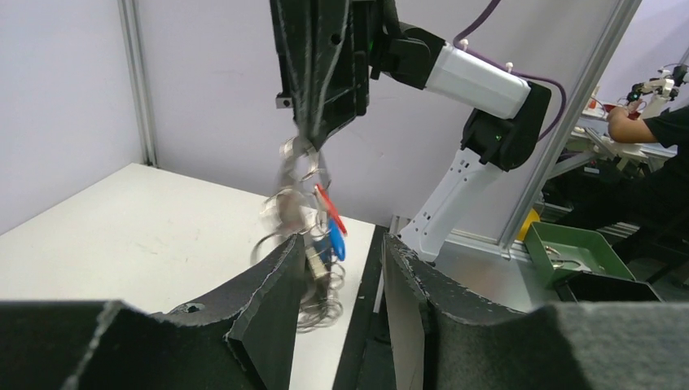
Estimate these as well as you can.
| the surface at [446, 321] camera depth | 2.4 inches |
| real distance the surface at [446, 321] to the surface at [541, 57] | 30.5 inches |
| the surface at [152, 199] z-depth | 33.5 inches |
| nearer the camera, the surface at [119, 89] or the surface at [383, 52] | The surface at [383, 52] |
